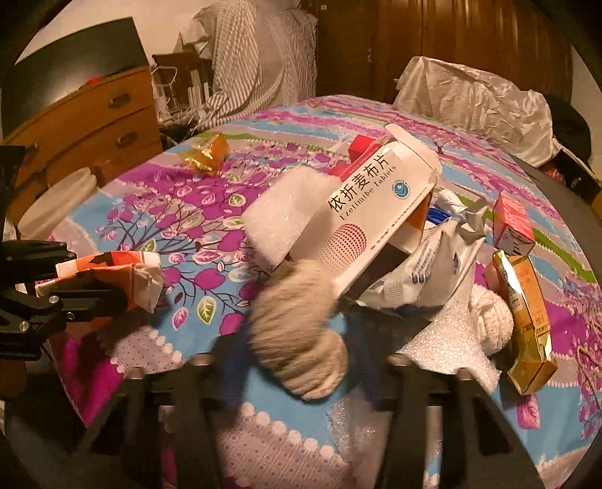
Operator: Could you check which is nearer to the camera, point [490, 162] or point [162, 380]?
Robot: point [162, 380]
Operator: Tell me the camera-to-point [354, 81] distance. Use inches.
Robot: 69.2 inches
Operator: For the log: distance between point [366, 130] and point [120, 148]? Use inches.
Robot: 34.9 inches
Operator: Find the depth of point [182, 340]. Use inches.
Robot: 4.4 inches
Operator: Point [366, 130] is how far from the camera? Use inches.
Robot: 18.0 inches
